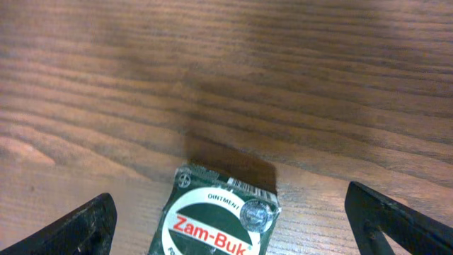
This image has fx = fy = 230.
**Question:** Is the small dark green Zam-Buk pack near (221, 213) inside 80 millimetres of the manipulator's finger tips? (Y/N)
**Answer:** Y

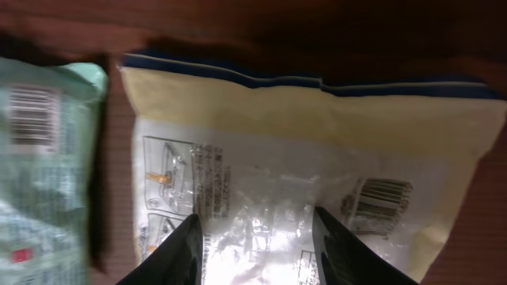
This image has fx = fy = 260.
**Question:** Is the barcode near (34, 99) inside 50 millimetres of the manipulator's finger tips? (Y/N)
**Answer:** N

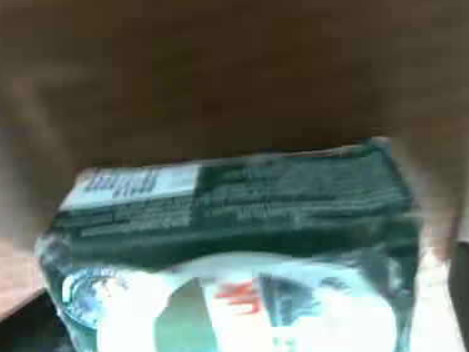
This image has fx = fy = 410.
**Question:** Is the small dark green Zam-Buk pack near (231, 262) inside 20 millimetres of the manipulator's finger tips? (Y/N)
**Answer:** N

